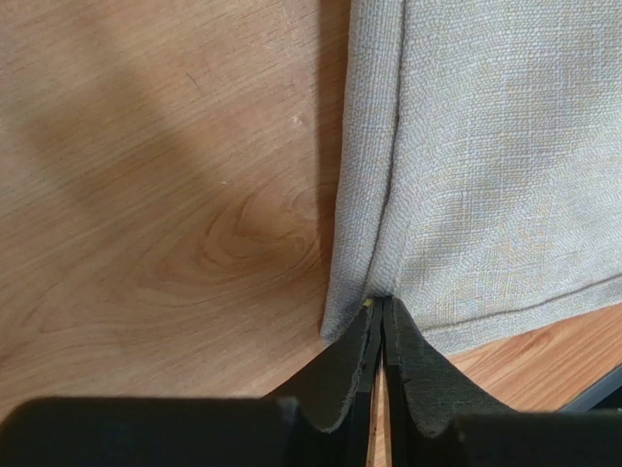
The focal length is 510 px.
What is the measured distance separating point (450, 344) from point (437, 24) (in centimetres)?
10.6

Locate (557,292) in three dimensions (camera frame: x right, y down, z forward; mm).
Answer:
(94, 22, 180)

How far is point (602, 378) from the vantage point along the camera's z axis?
234mm

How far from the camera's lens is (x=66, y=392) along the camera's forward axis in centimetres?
13.1

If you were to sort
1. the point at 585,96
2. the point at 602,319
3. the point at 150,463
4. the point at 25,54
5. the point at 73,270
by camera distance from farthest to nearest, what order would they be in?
the point at 602,319 > the point at 585,96 > the point at 73,270 > the point at 25,54 > the point at 150,463

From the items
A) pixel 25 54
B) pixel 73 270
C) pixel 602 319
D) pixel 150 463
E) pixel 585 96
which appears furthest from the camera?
pixel 602 319

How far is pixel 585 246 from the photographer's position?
0.568 feet

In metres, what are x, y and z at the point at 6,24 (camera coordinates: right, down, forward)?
(-0.051, -0.036, 0.095)

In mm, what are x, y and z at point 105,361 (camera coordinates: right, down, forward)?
(-50, 32, 131)

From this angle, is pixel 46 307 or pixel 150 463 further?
pixel 46 307

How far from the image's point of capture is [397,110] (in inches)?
4.89

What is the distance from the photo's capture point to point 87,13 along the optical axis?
9.8 cm

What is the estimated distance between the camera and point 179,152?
0.114 metres

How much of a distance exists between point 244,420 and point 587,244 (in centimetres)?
17.6

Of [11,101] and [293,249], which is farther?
[293,249]

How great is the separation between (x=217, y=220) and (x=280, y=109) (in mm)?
30

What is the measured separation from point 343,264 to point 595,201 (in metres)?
0.096

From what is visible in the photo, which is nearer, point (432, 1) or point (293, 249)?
point (432, 1)

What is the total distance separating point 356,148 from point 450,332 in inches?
3.16

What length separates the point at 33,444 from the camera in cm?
3.4

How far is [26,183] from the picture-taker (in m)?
0.107

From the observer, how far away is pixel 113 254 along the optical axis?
4.70 inches
